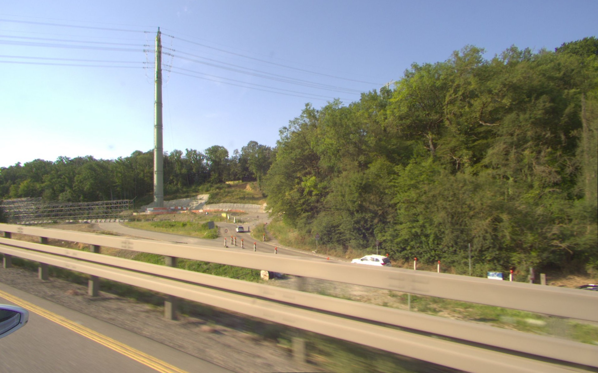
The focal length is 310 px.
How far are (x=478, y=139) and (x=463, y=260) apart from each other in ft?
105

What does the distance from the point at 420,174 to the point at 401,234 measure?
7628 mm

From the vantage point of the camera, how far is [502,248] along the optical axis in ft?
106

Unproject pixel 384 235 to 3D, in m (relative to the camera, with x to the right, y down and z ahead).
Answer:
(10.44, 5.12, 37.29)

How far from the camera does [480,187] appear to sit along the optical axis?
29.1 metres

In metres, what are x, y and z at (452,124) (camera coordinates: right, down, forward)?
(22.07, -9.44, 44.24)

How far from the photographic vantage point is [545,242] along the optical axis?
2754cm

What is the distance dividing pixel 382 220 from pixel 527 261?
15805 millimetres

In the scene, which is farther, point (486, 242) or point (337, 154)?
point (337, 154)

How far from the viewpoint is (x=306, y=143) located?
2269 inches

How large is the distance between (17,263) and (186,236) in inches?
2383

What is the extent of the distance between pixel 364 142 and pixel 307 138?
676 inches

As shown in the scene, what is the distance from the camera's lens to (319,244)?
153 feet

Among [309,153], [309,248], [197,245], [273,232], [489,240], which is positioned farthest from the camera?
[273,232]

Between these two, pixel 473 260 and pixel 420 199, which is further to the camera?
pixel 420 199

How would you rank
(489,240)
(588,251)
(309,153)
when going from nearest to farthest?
(588,251), (489,240), (309,153)

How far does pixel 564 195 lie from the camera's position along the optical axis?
34209 mm

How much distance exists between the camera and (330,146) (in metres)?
48.2

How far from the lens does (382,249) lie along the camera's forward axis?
37608 mm

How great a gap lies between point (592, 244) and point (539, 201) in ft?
38.0

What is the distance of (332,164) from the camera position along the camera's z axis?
49854mm

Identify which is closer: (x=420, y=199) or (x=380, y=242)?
(x=420, y=199)

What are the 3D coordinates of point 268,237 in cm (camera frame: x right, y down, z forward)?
(-614, 872, 6054)
